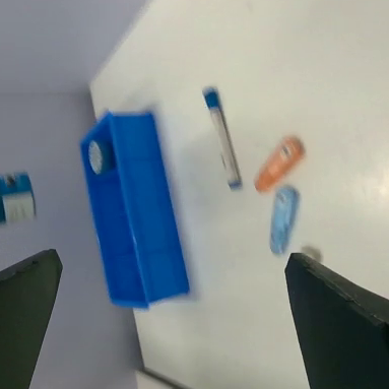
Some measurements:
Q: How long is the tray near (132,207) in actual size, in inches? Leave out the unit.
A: 12.8
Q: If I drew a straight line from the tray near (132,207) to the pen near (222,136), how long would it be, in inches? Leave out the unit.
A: 8.2
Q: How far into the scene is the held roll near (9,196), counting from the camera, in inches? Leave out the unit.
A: 19.3
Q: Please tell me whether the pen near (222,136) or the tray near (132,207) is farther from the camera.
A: tray
